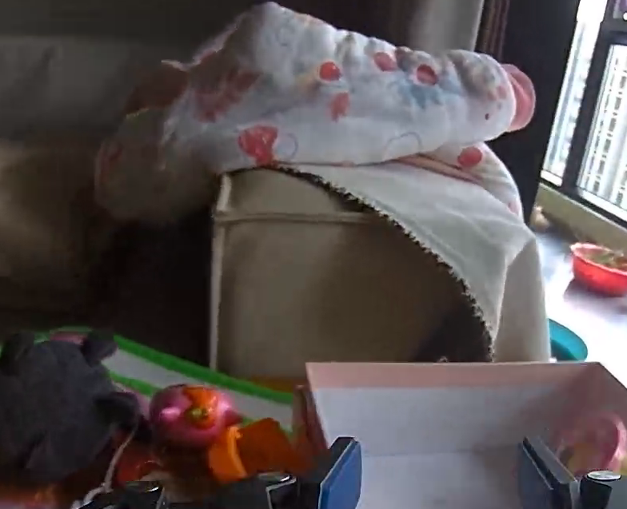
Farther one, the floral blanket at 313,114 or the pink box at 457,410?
floral blanket

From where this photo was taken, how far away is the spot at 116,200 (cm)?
51.7

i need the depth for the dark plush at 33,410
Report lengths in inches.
10.2

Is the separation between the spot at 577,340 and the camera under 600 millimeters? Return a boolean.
false

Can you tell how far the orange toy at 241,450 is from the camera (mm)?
278

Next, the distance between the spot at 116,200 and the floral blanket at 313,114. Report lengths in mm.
192

